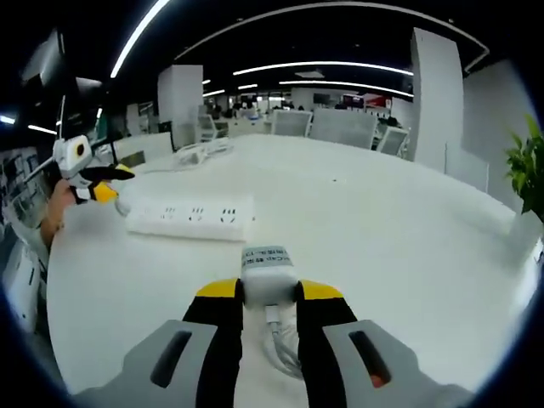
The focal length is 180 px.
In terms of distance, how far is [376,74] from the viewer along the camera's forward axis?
114.96 inches

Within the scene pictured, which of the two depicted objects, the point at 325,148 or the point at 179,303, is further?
the point at 325,148

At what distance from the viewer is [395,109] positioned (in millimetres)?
3035

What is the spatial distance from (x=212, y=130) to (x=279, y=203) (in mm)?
3205

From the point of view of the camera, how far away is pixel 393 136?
1.23 m

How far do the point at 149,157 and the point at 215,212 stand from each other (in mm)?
2120

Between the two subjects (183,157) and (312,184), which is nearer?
(312,184)

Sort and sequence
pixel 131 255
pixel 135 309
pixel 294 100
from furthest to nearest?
pixel 294 100 > pixel 131 255 > pixel 135 309

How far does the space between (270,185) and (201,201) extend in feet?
0.53

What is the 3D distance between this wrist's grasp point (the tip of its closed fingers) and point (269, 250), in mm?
25

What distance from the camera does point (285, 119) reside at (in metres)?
1.71

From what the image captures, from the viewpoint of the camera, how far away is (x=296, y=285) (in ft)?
0.34

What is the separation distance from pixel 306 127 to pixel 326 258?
1.82 meters

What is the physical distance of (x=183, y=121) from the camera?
384.6 centimetres

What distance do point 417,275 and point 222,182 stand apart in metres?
0.40

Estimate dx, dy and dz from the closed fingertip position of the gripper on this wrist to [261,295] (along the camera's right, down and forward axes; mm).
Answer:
(-17, 2, -24)

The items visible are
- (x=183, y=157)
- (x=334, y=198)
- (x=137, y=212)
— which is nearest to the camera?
(x=137, y=212)

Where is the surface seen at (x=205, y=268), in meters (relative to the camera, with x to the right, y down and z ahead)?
(-0.072, 0.070, 0.179)

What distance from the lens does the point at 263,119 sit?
101.17 inches

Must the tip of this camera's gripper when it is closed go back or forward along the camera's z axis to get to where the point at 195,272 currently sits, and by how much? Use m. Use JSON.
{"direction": "forward", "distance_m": 0.045}

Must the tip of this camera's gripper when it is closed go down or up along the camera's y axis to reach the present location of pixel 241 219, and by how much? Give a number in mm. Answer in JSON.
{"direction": "up", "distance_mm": 36}

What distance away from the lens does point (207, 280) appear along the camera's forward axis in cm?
16.5

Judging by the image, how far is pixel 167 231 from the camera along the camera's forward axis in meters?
0.22

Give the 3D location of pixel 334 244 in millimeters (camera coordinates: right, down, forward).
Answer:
(80, 51, 214)

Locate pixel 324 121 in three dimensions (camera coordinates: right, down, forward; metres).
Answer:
(0.340, -0.530, 1.027)

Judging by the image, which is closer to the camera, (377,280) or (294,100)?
(377,280)

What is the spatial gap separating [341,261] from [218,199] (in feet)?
0.60
